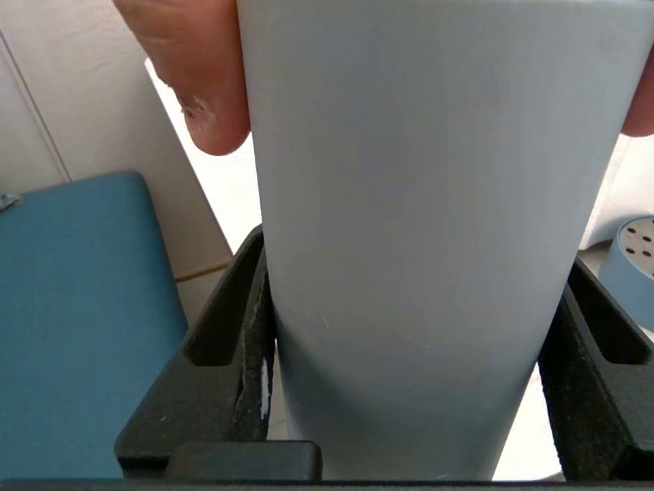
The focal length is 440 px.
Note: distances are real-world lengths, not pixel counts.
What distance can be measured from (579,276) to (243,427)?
0.081m

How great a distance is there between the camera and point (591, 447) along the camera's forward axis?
7.6 cm

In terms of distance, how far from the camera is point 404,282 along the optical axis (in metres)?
0.074

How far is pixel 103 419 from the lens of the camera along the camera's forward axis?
0.641 m

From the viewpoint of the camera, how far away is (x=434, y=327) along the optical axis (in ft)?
0.255

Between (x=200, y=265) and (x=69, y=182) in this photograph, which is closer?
(x=69, y=182)

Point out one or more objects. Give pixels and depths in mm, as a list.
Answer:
- cup (419, 226): 68 mm

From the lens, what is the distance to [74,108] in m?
1.138

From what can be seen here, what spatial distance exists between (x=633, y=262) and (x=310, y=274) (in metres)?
0.401

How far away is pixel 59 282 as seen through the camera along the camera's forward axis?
877mm

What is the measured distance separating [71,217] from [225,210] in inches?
27.01

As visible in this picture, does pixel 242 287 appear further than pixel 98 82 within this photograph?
No

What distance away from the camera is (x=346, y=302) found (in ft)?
0.264

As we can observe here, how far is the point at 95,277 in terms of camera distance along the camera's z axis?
0.884 m

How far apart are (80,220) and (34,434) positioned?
1.776ft

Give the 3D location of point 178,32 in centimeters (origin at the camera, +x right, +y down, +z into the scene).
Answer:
(-2.4, -3.4, 7.2)

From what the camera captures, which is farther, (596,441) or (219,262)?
(219,262)

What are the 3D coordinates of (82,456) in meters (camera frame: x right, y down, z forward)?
(-0.319, 0.277, 0.598)
